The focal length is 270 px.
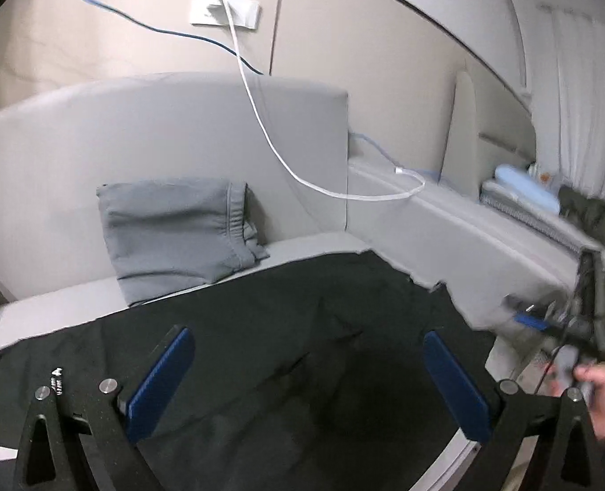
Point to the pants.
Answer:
[299, 369]

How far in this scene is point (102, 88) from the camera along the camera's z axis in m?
0.391

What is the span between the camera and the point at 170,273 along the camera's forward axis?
472 mm

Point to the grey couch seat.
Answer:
(50, 312)

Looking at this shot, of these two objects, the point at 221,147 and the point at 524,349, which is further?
the point at 221,147

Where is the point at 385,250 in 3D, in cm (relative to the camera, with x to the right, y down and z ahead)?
(22.2, 1.3, 71.3)

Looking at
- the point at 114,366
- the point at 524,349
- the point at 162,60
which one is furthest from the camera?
the point at 162,60

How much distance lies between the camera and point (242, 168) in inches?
23.70

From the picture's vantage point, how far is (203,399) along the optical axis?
0.270 metres

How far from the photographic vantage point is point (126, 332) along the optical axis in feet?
1.106

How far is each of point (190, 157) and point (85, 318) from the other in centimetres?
39.5

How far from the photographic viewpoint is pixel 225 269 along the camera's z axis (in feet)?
1.668

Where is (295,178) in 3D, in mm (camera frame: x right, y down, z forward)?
(-19, -167, 676)

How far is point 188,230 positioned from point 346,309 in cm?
32.8

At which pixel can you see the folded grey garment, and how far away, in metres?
(175, 236), 0.490 metres

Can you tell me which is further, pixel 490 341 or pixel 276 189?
pixel 276 189

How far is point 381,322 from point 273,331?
0.568 feet

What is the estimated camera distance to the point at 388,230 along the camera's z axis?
690 mm

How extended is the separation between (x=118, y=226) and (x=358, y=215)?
0.613m

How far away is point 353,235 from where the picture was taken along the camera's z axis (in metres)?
0.810
